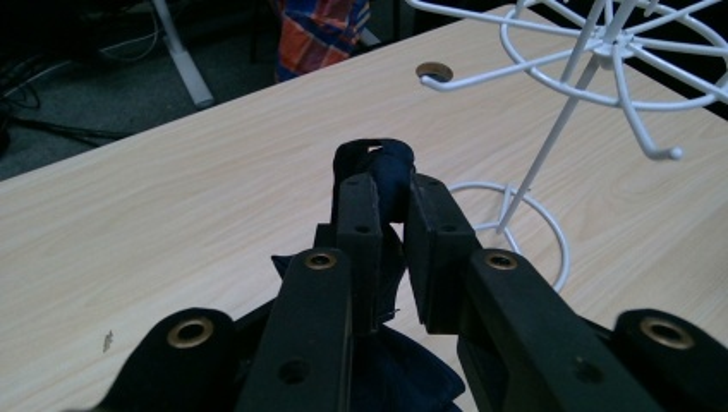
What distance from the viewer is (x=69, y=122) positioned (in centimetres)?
137.8

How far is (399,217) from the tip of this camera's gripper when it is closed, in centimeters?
0.6

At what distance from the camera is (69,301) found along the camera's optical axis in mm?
303

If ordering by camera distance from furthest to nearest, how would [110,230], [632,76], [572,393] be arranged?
[632,76] → [110,230] → [572,393]

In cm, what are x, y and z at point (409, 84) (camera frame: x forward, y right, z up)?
(48.6, 5.9, 15.8)

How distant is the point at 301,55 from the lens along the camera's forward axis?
1.01 metres

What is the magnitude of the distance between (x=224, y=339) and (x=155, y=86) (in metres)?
1.75

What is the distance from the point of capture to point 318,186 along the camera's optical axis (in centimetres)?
38.1

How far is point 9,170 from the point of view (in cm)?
123.2

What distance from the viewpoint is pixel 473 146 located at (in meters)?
0.42

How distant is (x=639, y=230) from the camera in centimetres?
36.2

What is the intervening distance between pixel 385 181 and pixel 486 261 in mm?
44

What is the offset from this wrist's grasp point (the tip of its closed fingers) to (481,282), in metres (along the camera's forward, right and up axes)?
(-0.040, 0.013, -0.013)

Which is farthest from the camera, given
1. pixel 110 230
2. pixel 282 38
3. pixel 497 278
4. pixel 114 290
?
pixel 282 38

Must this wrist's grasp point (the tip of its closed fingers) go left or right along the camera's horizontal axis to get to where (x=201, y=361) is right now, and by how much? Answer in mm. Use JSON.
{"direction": "left", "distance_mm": 34}

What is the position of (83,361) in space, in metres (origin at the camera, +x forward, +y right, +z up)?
(0.277, -0.210, -0.116)

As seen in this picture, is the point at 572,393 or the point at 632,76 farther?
the point at 632,76

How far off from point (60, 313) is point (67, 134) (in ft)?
4.51

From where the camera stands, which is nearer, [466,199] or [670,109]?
[670,109]

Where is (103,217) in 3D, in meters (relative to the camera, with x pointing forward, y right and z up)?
(0.351, -0.247, -0.010)

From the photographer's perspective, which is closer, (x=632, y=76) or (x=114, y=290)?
(x=114, y=290)

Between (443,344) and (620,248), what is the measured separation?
20.0 centimetres

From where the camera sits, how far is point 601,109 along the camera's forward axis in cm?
46.9

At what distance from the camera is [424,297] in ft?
0.29

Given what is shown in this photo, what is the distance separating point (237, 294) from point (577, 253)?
30.7 cm

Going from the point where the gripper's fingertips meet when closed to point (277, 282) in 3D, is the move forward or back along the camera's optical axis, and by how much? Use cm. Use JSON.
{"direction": "forward", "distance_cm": 20.7}

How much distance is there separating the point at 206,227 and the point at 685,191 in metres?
0.49
